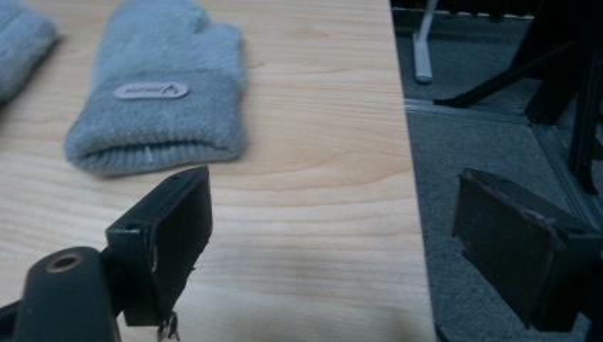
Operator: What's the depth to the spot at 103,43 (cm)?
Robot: About 22.7 cm.
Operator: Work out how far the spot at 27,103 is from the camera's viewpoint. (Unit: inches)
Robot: Around 8.5 in.
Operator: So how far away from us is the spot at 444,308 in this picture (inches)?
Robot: Depth: 28.9 in.
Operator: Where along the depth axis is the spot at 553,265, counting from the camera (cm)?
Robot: Around 6.1 cm.
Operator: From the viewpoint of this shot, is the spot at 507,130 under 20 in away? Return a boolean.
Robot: False
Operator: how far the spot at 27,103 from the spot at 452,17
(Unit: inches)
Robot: I get 81.5 in.
